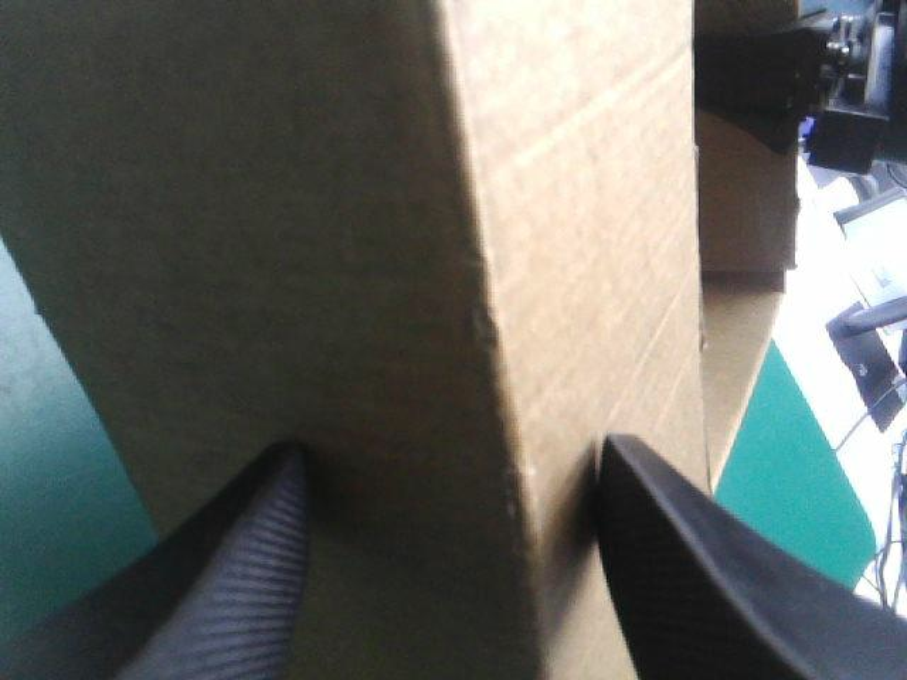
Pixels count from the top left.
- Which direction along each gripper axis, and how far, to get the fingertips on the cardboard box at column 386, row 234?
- Left: 1.0 cm, up: 4.9 cm, back: 1.4 cm.
